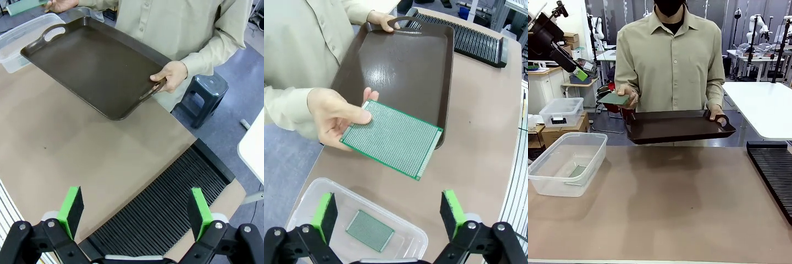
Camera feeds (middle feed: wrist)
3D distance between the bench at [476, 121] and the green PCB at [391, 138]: 440 mm
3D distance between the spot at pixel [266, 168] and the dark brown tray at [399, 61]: 1556 mm
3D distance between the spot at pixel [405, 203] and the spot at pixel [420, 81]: 336 mm
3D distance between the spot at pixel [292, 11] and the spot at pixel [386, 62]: 291 mm
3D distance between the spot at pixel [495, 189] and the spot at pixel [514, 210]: 212 mm
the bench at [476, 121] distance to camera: 631 mm
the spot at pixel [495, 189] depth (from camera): 544 mm
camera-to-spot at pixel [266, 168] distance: 1453 mm
